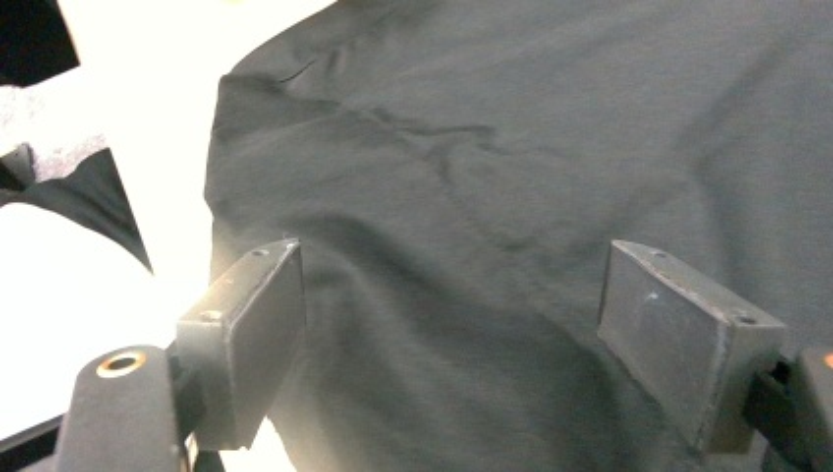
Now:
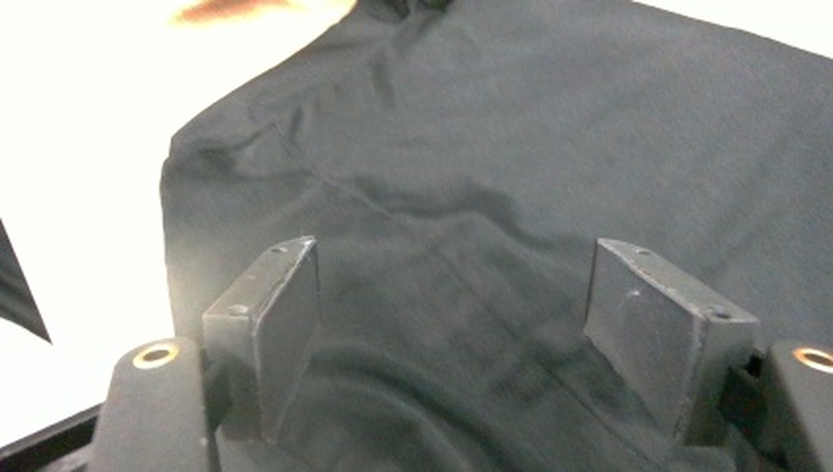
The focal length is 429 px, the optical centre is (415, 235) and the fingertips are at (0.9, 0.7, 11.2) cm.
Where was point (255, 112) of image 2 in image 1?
[298, 52]
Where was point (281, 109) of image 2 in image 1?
[321, 49]
